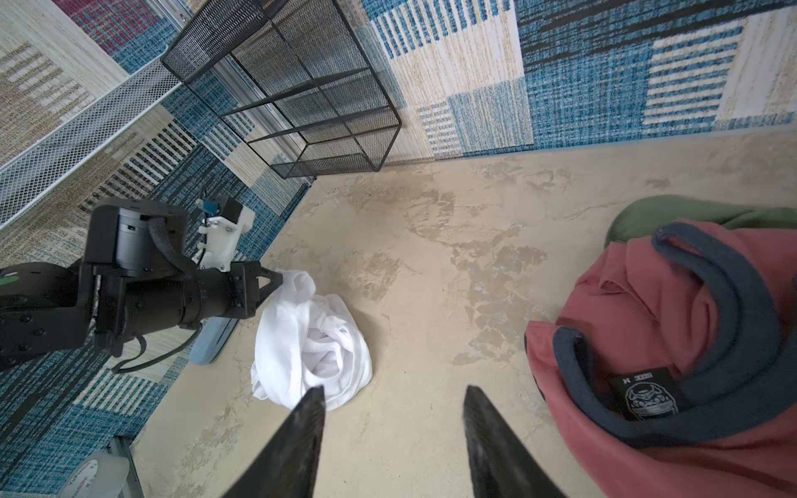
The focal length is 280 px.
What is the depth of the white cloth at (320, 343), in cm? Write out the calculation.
Real size ≈ 16.1 cm
Edge pixels: (257, 334), (368, 351)
Apparent size = √((368 - 257)² + (351 - 334)²) = 112 px
Distance from the camera = focal length · real size / apparent size = 280 · 16.1 / 112 = 40.2 cm
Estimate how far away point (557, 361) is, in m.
0.224
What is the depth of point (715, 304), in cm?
17.3
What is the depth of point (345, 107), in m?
0.603
